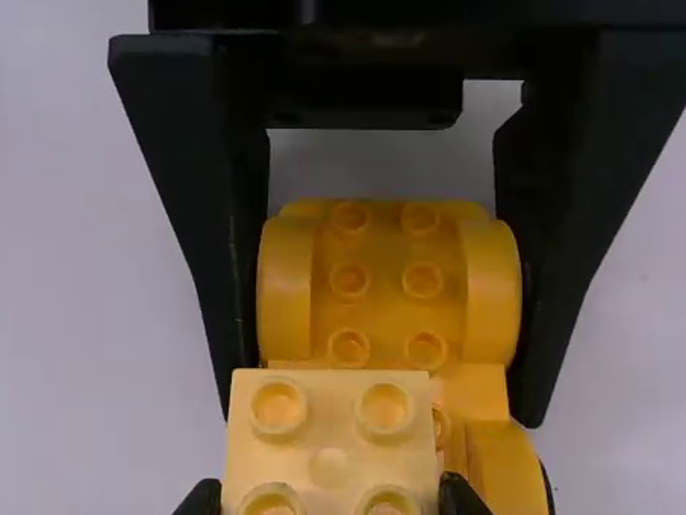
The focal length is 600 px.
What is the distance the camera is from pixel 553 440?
14.5cm

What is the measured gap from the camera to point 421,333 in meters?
0.129

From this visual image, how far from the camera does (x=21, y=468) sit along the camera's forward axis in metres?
0.140

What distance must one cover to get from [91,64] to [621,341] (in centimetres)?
19.0

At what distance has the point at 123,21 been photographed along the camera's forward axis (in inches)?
8.48

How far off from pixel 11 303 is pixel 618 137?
15.5 cm

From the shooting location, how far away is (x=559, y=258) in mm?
118

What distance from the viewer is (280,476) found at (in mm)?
88

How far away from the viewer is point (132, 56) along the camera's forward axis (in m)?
0.103

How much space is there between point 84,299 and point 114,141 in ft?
0.181

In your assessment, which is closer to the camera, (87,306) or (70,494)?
(70,494)

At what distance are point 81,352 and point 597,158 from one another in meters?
0.132

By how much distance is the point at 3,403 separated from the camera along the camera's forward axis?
148mm

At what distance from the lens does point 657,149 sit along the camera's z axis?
0.108m

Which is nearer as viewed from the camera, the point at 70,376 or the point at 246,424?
the point at 246,424

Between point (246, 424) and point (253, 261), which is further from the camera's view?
point (253, 261)

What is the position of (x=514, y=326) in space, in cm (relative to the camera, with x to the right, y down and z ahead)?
(3.6, 1.5, 12.6)

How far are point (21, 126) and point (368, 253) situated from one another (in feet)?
0.430

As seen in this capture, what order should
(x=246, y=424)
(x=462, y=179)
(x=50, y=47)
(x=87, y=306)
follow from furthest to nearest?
(x=50, y=47)
(x=462, y=179)
(x=87, y=306)
(x=246, y=424)

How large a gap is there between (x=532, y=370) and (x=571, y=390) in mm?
30

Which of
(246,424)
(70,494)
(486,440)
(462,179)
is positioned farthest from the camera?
(462,179)

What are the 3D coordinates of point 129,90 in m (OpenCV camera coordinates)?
(-0.038, -0.029, 0.105)

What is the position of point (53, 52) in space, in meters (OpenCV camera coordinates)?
(-0.101, -0.072, 0.208)
